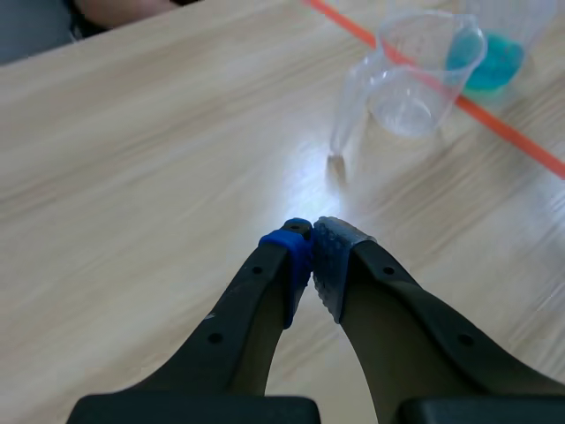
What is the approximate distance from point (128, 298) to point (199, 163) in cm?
14.0

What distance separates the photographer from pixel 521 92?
0.396 meters

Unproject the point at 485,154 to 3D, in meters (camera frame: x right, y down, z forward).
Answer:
(0.203, -0.066, 0.347)

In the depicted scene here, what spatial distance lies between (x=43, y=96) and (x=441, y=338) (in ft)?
1.530

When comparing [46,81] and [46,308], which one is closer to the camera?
[46,308]

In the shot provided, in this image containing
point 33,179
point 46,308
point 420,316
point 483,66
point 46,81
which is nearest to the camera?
point 420,316

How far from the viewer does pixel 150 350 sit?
245 mm

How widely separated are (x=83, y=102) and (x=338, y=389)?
0.386 m

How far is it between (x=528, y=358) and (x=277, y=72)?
368 millimetres

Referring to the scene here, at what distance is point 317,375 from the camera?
0.781 ft

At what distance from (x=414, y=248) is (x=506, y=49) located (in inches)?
9.95

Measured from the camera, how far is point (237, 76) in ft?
1.335

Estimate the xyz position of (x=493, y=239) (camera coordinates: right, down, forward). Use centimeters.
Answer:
(18.0, 1.8, 29.6)

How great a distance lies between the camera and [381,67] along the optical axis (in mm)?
294

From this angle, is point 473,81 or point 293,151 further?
point 473,81

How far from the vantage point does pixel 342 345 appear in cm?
24.9

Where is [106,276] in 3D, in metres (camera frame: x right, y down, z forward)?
(-0.142, 0.046, 0.274)

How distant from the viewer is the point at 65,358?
24.1 cm

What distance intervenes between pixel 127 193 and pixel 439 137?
1.028 feet

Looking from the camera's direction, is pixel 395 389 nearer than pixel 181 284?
Yes

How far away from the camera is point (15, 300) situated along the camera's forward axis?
0.859 feet

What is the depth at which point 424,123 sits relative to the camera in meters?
0.339

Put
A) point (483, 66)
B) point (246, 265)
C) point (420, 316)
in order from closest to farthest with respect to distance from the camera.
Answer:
1. point (420, 316)
2. point (246, 265)
3. point (483, 66)
